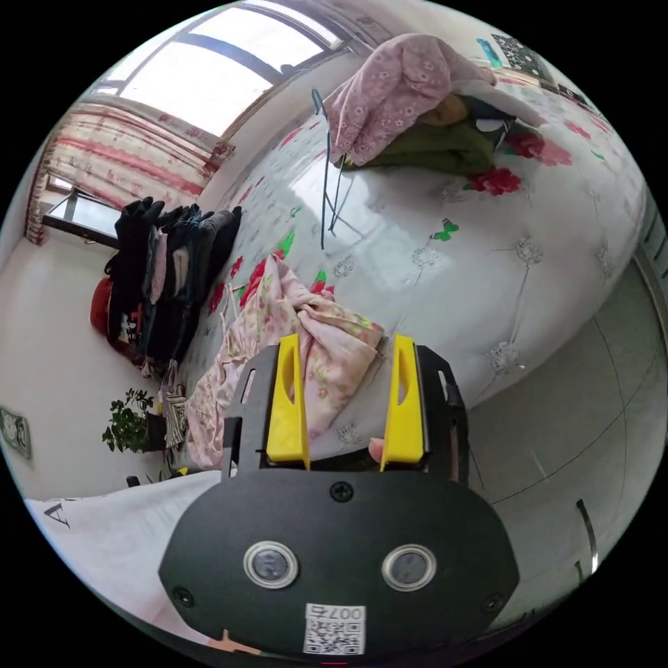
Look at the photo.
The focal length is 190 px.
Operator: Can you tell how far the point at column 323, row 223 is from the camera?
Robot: The distance from the camera to the point at column 323, row 223 comes out to 32.7 cm.
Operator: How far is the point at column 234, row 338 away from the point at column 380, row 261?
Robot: The point at column 234, row 338 and the point at column 380, row 261 are 35.0 cm apart.
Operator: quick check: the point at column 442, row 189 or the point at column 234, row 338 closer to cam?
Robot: The point at column 442, row 189 and the point at column 234, row 338 differ in depth, and the closer of them is the point at column 442, row 189.
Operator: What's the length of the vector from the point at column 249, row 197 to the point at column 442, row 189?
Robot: Measured in 3D, the distance from the point at column 249, row 197 to the point at column 442, row 189 is 100.7 cm.
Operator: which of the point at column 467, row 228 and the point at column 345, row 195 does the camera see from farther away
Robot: Of the point at column 467, row 228 and the point at column 345, row 195, the more remote from the camera is the point at column 345, row 195.
